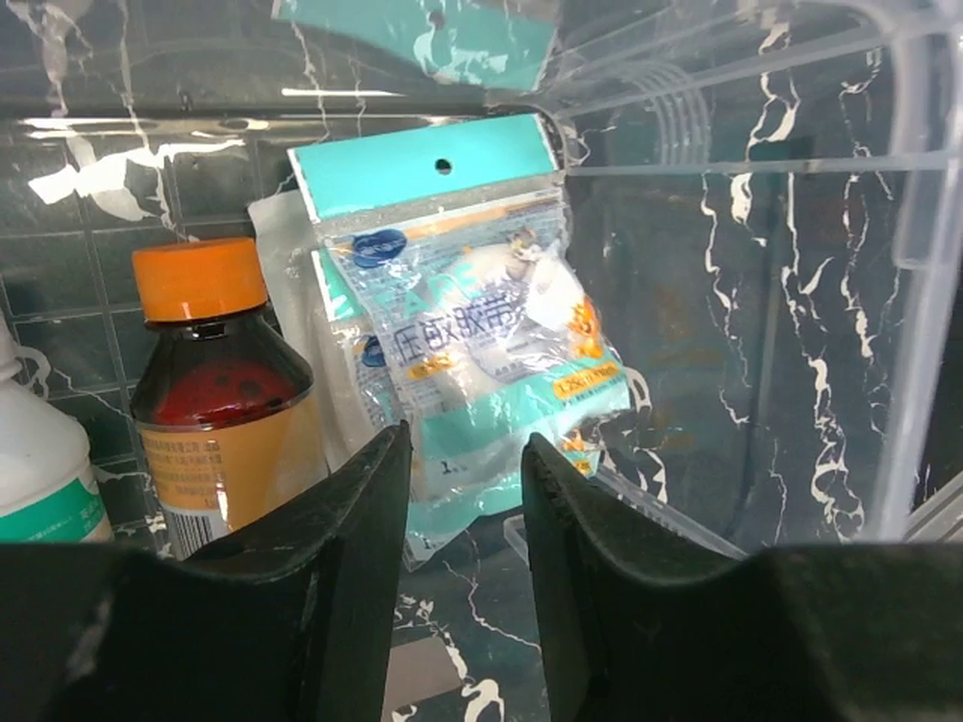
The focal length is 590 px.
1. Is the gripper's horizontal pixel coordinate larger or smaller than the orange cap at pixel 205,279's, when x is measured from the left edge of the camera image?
larger
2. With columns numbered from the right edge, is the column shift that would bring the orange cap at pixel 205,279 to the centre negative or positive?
negative
